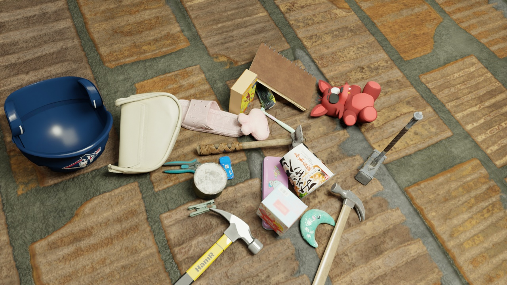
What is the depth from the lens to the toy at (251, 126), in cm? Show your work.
Opposite edges: (237, 120), (267, 120)
Physical span across the view ~ 9.1 cm
Span in the image = 267 - 237 = 30 px
Focal length ~ 360 px
Distance = focal length * physical span / span in the image = 360 * 9.1 / 30 = 109.2 cm
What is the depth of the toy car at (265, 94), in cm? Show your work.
Opposite edges: (257, 82), (268, 109)
Physical span across the view ~ 9.6 cm
Span in the image = sqrt((268 - 257)**2 + (109 - 82)**2) = 29 px
Distance = focal length * physical span / span in the image = 360 * 9.6 / 29 = 119.2 cm
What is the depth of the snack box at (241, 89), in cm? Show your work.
Opposite edges: (246, 69), (238, 114)
Physical span across the view ~ 14.1 cm
Span in the image = sqrt((246 - 238)**2 + (114 - 69)**2) = 46 px
Distance = focal length * physical span / span in the image = 360 * 14.1 / 46 = 110.3 cm
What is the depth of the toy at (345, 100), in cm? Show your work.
Opposite edges: (310, 112), (377, 114)
Physical span across the view ~ 21.4 cm
Span in the image = sqrt((377 - 310)**2 + (114 - 112)**2) = 67 px
Distance = focal length * physical span / span in the image = 360 * 21.4 / 67 = 115.0 cm
